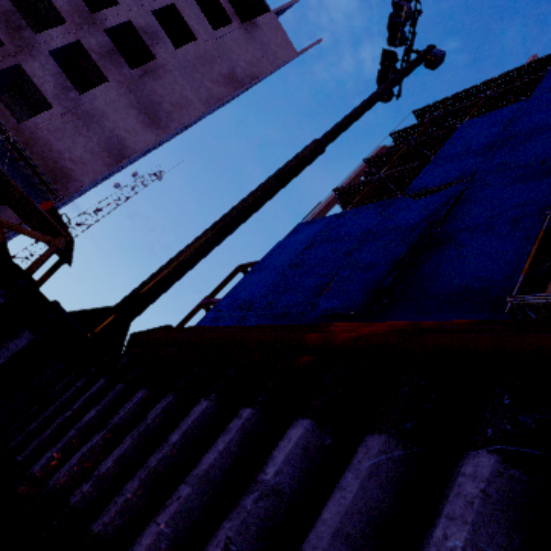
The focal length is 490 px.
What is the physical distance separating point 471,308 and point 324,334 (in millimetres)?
10456

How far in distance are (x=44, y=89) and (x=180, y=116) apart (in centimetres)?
838

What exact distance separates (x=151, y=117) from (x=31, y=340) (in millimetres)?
29506

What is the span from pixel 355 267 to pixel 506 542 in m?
16.9

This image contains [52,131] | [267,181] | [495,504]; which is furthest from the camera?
[52,131]

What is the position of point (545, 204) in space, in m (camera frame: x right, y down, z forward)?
(8.50, -2.25, 14.40)

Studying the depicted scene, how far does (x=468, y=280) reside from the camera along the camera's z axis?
13687 mm

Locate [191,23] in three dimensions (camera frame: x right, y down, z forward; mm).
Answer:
(-6132, -18609, 34612)

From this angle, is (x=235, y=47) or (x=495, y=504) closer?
(x=495, y=504)

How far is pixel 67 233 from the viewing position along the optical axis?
7.59 meters

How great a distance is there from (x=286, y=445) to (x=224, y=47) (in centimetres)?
3861

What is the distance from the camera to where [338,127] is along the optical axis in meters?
9.86

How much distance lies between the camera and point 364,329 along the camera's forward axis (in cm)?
328

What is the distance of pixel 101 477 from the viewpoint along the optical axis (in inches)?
133

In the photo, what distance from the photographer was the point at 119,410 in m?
4.38

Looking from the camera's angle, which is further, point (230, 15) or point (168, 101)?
point (230, 15)

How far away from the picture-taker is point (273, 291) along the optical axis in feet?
72.5

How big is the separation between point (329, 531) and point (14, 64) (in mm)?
32555

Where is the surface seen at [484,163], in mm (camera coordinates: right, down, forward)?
(9011, -4848, 19736)

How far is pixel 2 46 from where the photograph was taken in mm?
28939

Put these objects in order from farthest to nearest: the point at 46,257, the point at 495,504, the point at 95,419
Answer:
1. the point at 46,257
2. the point at 95,419
3. the point at 495,504

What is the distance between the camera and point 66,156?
2913cm
